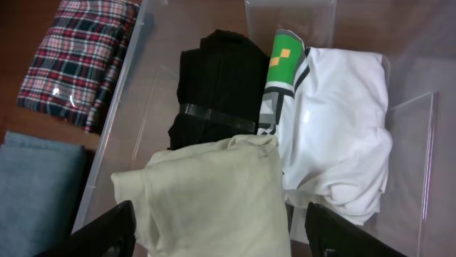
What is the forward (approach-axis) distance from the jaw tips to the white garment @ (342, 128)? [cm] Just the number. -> 13.8
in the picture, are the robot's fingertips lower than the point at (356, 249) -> no
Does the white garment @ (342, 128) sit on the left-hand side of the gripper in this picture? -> no
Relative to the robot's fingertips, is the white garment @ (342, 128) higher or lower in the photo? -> higher
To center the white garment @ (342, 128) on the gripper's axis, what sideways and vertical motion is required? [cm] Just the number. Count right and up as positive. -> (11.6, -2.6)
